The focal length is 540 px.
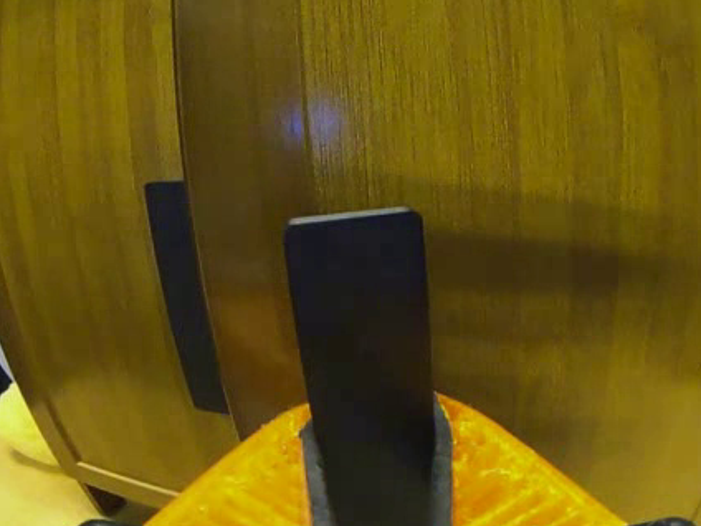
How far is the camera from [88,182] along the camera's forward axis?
0.511ft

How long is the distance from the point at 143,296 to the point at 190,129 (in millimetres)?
74

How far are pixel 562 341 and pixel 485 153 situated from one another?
0.067 m

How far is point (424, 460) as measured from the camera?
12.0 centimetres

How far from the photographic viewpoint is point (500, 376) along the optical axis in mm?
150

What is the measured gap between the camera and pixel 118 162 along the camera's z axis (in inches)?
5.90

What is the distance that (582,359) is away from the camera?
146 millimetres

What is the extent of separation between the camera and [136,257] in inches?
6.27

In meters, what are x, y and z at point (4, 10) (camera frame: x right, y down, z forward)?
(-0.130, -0.096, 0.142)

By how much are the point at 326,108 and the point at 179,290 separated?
0.248ft

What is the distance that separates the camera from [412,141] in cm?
12.8

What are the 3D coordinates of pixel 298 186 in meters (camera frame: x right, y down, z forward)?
(-0.012, -0.020, 0.121)

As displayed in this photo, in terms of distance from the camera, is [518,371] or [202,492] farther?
[518,371]

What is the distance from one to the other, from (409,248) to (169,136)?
8.1 cm

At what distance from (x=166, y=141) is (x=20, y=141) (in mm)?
67

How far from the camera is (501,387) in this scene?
0.151 m

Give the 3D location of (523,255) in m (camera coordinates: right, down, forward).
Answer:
(0.046, -0.001, 0.137)

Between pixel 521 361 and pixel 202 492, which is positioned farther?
pixel 521 361

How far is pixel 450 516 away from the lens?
0.086 m

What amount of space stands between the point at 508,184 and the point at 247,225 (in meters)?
0.067

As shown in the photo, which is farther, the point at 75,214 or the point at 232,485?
the point at 75,214
